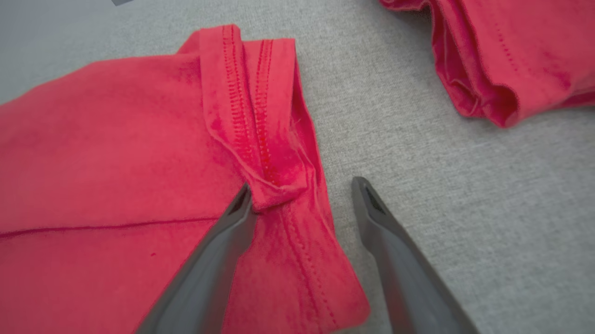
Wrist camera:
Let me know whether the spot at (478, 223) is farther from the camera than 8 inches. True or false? False
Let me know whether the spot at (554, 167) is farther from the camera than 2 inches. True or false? True
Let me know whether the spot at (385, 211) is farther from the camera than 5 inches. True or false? False
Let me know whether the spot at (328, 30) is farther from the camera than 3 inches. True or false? True
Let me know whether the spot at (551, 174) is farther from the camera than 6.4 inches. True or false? False
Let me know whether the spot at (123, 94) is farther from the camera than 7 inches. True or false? False
